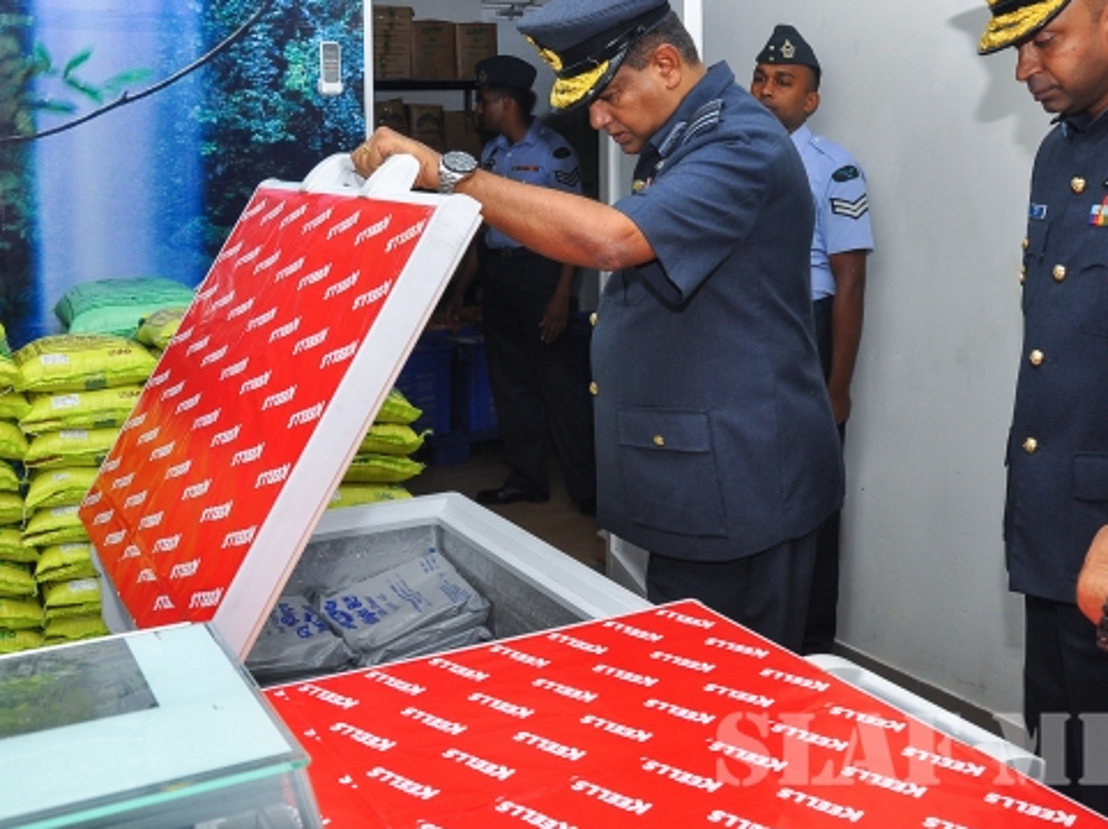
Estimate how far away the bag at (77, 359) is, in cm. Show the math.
Opposite edges: (18, 366), (156, 356)
Real span ≈ 30.3 cm
Apparent span = √((156 - 18)² + (366 - 356)²) = 138 px
Focal length ≈ 1210 px
Distance from the camera = focal length × real span / apparent span = 1210 × 30.3 / 138 = 265.7 cm
